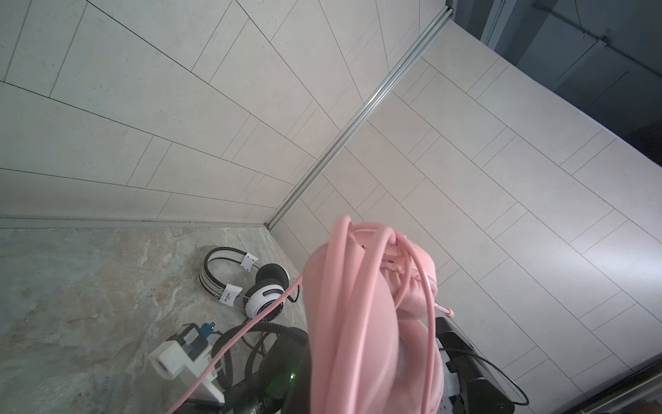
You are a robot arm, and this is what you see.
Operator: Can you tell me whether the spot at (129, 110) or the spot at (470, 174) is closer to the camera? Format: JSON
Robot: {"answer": "spot at (129, 110)"}
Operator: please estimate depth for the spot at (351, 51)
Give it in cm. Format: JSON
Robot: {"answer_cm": 61.8}
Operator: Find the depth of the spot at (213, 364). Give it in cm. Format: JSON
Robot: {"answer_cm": 27.6}
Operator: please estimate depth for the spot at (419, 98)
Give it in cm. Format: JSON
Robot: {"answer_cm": 80.5}
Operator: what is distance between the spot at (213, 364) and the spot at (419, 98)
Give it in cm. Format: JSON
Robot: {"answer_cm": 90.3}
